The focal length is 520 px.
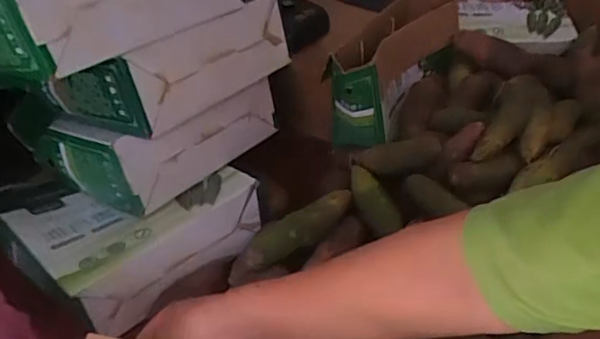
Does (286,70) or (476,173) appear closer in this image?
(476,173)

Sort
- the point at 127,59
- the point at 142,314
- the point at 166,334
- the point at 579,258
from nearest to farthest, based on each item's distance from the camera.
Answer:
the point at 579,258, the point at 166,334, the point at 127,59, the point at 142,314

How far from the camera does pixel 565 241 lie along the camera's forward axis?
268 mm

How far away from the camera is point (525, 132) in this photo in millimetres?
939

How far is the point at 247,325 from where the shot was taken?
1.335ft

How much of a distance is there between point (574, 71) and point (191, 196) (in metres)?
0.968

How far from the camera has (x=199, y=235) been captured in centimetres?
93.1

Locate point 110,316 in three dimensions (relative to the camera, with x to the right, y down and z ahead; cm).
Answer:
(-28.8, 22.6, 82.4)

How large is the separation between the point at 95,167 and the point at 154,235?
0.523ft

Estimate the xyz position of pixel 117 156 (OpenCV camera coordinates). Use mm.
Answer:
(-287, -19, 855)

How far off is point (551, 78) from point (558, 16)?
0.340 m

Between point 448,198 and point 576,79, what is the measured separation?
1.874ft

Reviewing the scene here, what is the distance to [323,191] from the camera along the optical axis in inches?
42.22

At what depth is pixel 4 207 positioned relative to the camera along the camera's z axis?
101.9 centimetres

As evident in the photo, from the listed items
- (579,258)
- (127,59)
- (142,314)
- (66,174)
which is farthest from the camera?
(66,174)

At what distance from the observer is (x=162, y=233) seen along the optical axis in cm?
89.5

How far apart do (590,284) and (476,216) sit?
8.5 centimetres

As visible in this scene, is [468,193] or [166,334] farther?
[468,193]

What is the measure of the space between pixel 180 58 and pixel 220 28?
0.309 ft

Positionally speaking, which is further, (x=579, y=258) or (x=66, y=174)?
(x=66, y=174)

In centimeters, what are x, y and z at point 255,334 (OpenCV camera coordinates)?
(-3.4, 12.9, 40.8)

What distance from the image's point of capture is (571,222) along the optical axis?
0.267 m

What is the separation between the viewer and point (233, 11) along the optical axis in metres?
0.911
